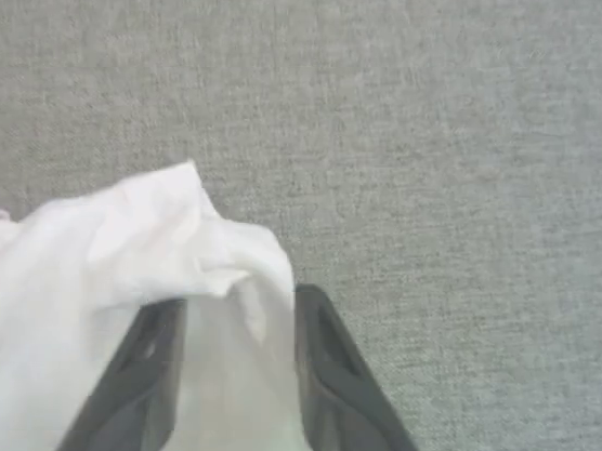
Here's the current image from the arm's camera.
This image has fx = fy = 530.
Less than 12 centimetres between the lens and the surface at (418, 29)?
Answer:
No
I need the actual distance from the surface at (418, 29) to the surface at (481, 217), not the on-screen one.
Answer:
approx 5.5 centimetres
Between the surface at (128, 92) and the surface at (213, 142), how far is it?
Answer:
I'd say 2.8 centimetres.
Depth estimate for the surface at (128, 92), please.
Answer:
14.3 centimetres from the camera.
